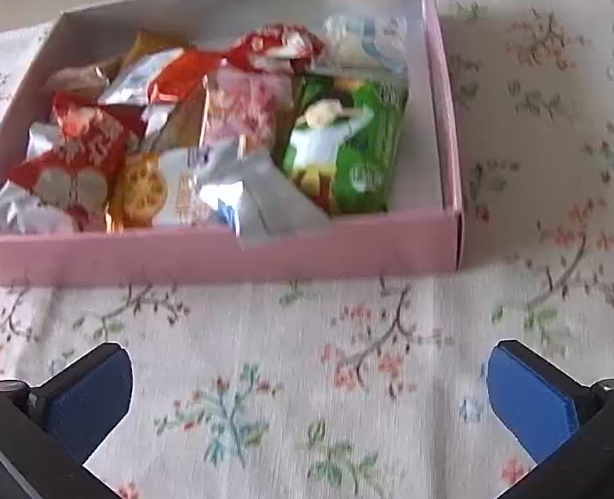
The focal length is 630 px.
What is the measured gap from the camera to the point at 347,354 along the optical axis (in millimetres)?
268

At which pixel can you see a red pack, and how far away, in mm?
(72, 171), 283 mm

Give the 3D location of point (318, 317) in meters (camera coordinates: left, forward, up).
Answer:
(-0.005, 0.281, -0.030)

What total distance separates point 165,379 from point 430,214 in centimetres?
13.6

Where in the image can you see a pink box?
(224,256)

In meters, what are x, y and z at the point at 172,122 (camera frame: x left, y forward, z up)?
(0.071, 0.326, 0.066)

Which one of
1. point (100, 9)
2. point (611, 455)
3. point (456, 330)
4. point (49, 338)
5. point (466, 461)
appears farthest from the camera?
point (100, 9)

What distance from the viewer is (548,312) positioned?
0.258 m

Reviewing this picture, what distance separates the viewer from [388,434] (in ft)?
0.802

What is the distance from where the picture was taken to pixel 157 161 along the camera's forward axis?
0.290 metres

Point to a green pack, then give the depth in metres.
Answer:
[349, 139], 0.277 metres

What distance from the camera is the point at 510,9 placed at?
0.375 metres

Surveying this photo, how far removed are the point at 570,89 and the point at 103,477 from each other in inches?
12.20

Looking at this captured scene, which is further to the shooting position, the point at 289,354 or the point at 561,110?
the point at 561,110

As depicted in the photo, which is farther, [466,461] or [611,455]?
[466,461]

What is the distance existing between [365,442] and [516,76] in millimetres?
222

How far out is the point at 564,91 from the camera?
0.327 m

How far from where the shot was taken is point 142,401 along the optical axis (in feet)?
0.898

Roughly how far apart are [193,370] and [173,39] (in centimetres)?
23.5

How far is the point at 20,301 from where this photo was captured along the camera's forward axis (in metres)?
0.316

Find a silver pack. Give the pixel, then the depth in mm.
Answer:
(259, 194), 251 mm
